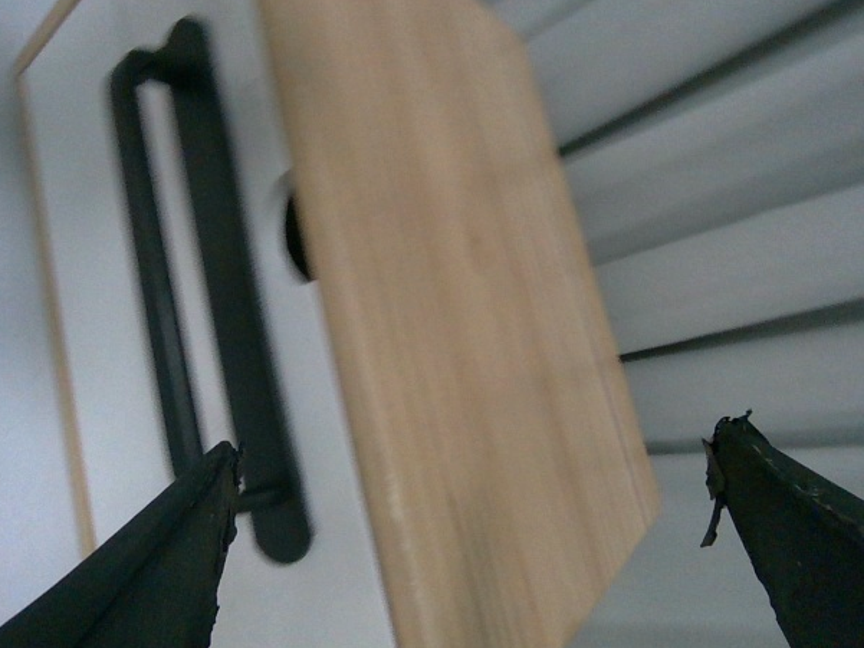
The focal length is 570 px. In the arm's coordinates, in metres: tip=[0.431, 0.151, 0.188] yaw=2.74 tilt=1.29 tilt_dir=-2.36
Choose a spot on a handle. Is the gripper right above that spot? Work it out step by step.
Handle: at (219, 282)
Spot straight below the gripper: (239, 494)
Error right in the picture ≈ 0.009 m (measured parallel to the ground, though from here the point appears left of the landing spot)
Error up in the picture ≈ 0.084 m
Picture right, in the arm's axes = (cos(yaw), sin(yaw)) = (cos(2.74), sin(2.74)) = (-0.920, 0.391)
Picture up, in the arm's axes = (-sin(yaw), cos(yaw)) = (-0.391, -0.920)
Move = error right × picture right + error up × picture up = 0.009 × (-0.920, 0.391) + 0.084 × (-0.391, -0.920) = (-0.041, -0.074) m
New position = tip + move = (0.431, 0.151) + (-0.041, -0.074) = (0.390, 0.077) m
Distance to move = √((-0.041)² + (-0.074)²) = 0.085 m
Lined up (within 0.02 m)? 0.085 ≥ 0.02, so no
